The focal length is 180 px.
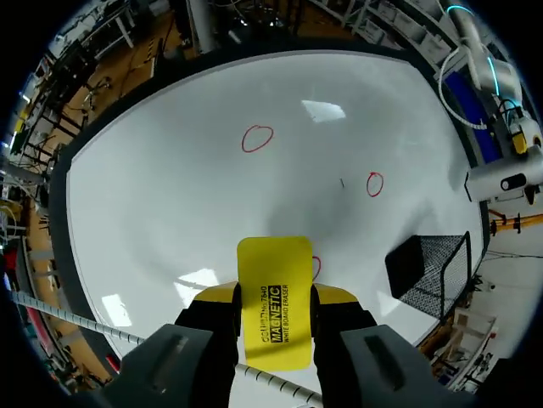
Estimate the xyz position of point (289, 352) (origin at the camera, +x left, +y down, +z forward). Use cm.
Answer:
(-0.9, 9.4, 8.9)

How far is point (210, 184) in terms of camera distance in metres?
0.186

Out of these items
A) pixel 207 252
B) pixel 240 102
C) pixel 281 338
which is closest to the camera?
pixel 281 338

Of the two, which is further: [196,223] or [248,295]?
[196,223]

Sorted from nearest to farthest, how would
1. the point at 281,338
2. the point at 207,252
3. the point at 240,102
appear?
the point at 281,338
the point at 207,252
the point at 240,102

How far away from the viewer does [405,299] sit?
16.3 centimetres

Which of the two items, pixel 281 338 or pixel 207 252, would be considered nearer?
pixel 281 338

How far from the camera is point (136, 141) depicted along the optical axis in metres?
0.183

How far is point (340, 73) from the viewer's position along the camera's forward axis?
0.731 ft

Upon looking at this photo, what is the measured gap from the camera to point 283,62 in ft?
0.707

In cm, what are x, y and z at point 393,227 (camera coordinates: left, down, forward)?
(-15.6, 2.6, 20.0)

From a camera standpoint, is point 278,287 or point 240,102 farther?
point 240,102

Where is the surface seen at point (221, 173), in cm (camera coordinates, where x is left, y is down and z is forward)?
(5.9, -3.7, 18.9)

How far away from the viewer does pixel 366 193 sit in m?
0.201

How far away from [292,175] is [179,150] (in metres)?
0.139

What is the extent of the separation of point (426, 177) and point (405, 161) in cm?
5.5

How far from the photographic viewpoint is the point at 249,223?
18.5 centimetres

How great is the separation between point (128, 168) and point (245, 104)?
0.182 meters

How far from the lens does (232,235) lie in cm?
18.2

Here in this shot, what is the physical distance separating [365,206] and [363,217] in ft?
0.042

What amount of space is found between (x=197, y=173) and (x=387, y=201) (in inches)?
9.38

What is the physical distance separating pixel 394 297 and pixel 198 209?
27.6 centimetres

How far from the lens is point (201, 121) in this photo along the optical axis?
194 mm
